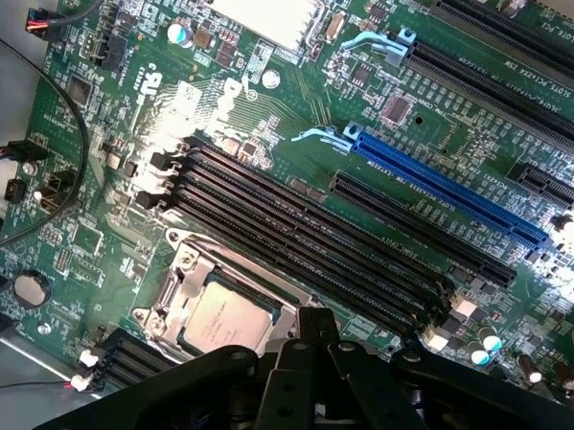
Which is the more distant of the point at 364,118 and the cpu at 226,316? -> The cpu at 226,316.
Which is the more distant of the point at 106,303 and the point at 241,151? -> The point at 106,303.
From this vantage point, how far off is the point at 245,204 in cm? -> Roughly 18 centimetres.
